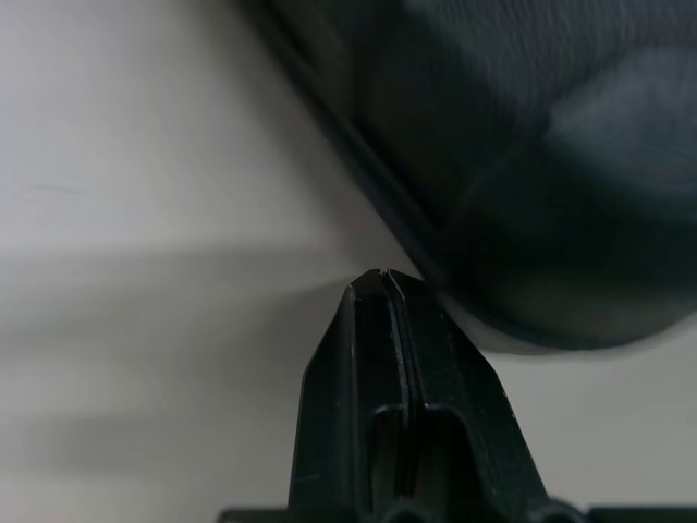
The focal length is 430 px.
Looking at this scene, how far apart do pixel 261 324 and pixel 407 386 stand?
0.152 feet

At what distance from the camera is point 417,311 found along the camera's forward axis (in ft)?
0.246

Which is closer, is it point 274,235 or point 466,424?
point 466,424

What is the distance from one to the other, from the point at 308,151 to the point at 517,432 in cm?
7.8

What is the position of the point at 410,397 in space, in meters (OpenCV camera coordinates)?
(0.009, 0.019, 0.060)

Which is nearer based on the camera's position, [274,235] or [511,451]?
[511,451]

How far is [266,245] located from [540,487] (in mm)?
74

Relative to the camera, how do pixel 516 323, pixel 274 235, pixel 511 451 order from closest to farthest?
pixel 511 451, pixel 516 323, pixel 274 235

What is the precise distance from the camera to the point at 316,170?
0.107m

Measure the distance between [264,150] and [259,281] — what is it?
0.112 feet

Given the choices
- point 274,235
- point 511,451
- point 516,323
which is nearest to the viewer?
point 511,451

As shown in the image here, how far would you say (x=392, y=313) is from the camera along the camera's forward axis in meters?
0.074

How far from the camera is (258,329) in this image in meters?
0.098

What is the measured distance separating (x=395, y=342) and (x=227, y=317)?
0.047 meters

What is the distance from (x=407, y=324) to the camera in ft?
0.236

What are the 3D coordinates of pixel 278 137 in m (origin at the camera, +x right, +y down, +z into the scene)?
(-0.018, -0.032, 0.111)

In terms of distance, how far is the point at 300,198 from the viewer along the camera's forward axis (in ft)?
0.348

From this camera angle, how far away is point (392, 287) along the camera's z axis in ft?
0.260

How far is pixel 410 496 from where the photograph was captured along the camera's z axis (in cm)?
6.7

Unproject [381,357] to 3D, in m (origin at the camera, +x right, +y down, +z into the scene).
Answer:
(0.005, 0.015, 0.065)

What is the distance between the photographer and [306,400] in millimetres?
64
